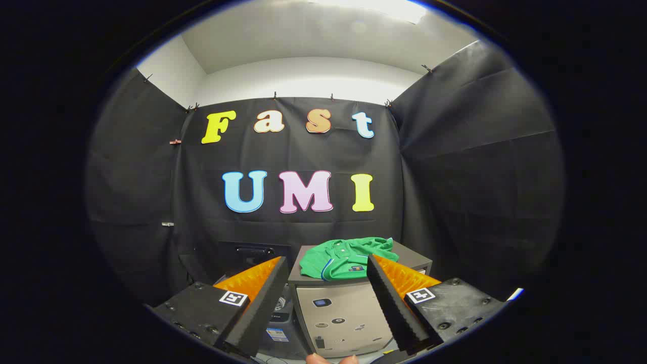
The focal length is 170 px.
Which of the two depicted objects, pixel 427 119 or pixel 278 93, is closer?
pixel 427 119

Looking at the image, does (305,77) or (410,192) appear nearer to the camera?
(410,192)

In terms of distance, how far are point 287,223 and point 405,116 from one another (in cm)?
121.3

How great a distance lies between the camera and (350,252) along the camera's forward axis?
43.0 cm

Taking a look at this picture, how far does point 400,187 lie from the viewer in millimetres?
1129

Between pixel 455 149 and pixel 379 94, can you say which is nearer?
pixel 455 149

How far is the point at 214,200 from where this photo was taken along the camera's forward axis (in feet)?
3.06

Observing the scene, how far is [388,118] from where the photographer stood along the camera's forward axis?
1228mm

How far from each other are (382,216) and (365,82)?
4.719 feet

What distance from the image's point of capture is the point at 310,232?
1.03 metres

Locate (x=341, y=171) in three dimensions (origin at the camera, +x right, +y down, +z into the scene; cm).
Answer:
(10.0, -14.1, 113.5)

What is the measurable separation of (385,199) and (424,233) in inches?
15.45

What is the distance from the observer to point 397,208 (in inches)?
43.50

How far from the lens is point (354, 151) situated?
1164mm

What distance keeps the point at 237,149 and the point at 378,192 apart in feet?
3.48

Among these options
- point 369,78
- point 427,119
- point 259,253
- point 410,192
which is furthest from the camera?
point 369,78

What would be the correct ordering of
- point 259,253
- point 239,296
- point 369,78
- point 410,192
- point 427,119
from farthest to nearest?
point 369,78
point 410,192
point 427,119
point 259,253
point 239,296

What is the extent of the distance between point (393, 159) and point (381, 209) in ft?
1.43

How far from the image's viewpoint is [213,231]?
89.7cm

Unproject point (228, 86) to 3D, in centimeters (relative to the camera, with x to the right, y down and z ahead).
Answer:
(-95.8, -114.3, 107.5)

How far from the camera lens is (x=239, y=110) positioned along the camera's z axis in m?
1.05

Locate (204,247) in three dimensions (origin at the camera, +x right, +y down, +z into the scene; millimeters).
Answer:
(-873, 481, 860)

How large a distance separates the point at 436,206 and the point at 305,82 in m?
1.54
